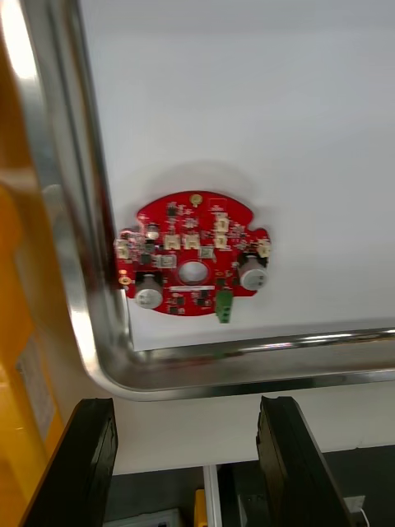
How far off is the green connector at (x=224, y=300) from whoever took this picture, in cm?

Approximately 20.6 centimeters.

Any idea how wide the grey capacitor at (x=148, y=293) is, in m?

I'd estimate 0.015 meters.

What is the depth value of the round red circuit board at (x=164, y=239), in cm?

Roughly 18.4 centimeters from the viewpoint.

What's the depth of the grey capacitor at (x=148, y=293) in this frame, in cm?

About 18.8 centimeters.

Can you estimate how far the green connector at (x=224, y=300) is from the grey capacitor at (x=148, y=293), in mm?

approx 50 millimeters

